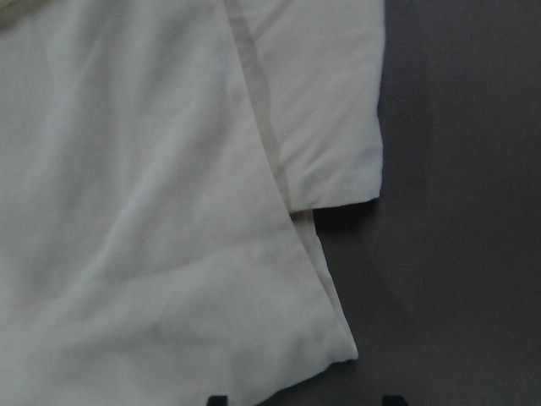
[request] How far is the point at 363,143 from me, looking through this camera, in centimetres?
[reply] It's 15.4 centimetres away.
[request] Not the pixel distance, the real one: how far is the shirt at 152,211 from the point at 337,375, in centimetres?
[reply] Best guess: 10.6 centimetres.
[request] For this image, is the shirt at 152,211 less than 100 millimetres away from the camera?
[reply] no
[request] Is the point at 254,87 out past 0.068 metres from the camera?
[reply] yes
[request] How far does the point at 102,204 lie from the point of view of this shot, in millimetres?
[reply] The depth is 168 millimetres.
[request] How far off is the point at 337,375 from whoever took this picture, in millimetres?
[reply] Estimated at 168 millimetres.
